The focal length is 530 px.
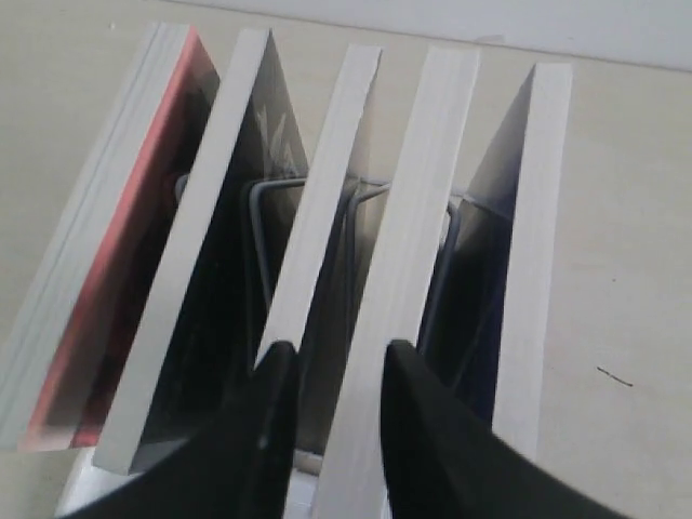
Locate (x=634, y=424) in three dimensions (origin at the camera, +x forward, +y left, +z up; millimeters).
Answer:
(319, -172, -111)

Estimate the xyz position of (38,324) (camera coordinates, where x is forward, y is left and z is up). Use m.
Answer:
(0.155, 0.088, -0.025)

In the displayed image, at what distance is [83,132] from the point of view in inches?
17.13

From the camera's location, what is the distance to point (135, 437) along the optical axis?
0.465 feet

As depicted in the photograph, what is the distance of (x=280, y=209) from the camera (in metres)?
0.214

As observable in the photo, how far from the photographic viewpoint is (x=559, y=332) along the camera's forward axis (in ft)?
1.120

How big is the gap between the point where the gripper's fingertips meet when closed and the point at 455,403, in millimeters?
36

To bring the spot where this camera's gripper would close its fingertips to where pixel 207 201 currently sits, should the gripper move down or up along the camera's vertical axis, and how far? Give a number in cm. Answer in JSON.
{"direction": "up", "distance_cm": 4.3}

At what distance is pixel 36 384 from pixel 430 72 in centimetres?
14.9

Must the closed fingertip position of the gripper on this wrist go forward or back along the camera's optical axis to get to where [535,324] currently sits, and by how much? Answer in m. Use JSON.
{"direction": "forward", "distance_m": 0.022}

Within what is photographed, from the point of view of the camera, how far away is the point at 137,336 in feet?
0.497

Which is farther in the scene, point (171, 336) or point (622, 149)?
point (622, 149)

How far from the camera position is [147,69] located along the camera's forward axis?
186 mm

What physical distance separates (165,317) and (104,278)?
0.029 m

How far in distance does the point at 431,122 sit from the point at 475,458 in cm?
11.3

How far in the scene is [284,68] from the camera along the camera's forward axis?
0.439m

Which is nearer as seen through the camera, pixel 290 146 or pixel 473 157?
pixel 290 146

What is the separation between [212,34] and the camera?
45.9 centimetres

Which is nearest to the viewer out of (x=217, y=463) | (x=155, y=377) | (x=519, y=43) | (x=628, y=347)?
(x=217, y=463)

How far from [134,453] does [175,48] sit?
132mm

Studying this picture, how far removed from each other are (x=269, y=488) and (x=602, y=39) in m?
0.413

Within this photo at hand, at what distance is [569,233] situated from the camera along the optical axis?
0.363 meters

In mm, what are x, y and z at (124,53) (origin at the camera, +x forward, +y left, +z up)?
(461, 188, 157)

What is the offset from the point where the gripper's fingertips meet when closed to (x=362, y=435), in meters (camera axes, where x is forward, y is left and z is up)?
(0.008, -0.005, -0.015)

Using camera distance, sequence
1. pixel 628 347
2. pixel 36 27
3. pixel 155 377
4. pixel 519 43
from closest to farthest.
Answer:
pixel 155 377 < pixel 628 347 < pixel 519 43 < pixel 36 27

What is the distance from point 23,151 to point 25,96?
0.180 ft

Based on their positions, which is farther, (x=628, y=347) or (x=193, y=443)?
(x=628, y=347)
